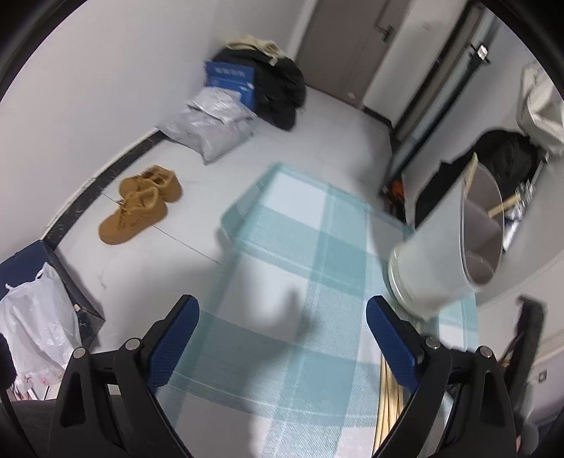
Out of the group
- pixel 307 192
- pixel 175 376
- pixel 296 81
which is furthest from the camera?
pixel 296 81

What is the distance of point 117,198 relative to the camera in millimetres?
655

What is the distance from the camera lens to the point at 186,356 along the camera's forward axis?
149 millimetres

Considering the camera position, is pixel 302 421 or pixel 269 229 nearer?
pixel 302 421

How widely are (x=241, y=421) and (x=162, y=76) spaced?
109.2 cm

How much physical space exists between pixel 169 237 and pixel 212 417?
62.7 centimetres

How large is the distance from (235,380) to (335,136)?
1.53 meters

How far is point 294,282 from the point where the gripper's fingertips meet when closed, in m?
0.09

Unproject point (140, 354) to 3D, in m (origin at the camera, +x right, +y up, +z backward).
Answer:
(-0.053, -0.043, -0.060)

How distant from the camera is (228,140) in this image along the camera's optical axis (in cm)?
86.5

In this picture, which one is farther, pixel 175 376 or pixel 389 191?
pixel 389 191

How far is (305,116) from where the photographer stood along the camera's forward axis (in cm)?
141.0

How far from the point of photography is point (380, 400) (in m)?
0.17

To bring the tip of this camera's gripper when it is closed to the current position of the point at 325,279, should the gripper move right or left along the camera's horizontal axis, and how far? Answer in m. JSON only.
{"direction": "right", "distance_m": 0.047}

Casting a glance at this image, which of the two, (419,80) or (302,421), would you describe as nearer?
(302,421)

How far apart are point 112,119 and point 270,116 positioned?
34.62 inches

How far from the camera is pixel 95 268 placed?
0.51 meters

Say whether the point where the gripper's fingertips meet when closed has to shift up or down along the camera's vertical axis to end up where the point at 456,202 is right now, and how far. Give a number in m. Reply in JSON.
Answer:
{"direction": "up", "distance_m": 0.072}

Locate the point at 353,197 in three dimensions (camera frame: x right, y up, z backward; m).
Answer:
(0.113, 0.069, -0.327)

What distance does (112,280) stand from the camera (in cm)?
51.3

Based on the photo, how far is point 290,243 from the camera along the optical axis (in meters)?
0.24

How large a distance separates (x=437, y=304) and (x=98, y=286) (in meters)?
0.81

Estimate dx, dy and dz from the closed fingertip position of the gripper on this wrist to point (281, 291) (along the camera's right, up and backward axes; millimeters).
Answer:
(0, -15, -79)

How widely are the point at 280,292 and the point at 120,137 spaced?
0.90m

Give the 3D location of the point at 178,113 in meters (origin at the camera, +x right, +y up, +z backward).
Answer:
(-0.505, 0.624, -0.850)

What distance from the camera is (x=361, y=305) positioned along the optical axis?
22.7 cm

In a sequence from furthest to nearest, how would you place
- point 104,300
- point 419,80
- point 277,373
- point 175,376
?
point 419,80 → point 104,300 → point 277,373 → point 175,376
